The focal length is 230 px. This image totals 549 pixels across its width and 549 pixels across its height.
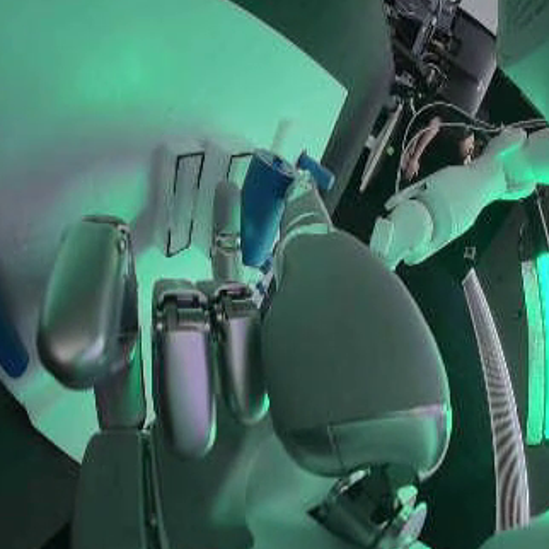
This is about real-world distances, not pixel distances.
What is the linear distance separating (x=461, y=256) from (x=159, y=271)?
3541mm

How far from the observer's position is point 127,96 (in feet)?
0.24

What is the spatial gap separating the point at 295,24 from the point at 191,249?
158 mm

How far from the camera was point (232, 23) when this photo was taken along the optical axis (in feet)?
0.30

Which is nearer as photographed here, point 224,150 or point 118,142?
point 118,142

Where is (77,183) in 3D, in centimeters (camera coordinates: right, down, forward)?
(-8.3, -3.0, 7.2)

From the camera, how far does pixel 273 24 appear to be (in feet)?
0.37

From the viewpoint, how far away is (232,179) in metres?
0.14

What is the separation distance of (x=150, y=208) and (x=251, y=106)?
0.285ft

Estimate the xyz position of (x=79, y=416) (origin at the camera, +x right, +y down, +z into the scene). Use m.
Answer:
(-0.155, 0.095, 0.132)

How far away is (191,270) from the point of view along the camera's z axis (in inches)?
7.23

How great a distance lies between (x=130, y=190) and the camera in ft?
0.32

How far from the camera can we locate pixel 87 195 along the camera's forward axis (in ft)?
0.26

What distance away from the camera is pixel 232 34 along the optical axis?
0.10m

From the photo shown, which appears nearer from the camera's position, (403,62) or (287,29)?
(287,29)

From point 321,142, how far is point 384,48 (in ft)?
0.80

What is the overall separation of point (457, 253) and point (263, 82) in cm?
346.5

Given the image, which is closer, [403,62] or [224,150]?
[224,150]

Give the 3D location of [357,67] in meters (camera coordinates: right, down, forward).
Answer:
(0.120, -0.233, 0.261)

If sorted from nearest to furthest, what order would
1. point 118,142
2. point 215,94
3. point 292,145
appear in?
point 118,142
point 215,94
point 292,145

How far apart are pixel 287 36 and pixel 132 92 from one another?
115 mm

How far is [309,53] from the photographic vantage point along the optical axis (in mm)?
158

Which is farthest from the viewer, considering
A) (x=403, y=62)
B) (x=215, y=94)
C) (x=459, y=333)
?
(x=459, y=333)
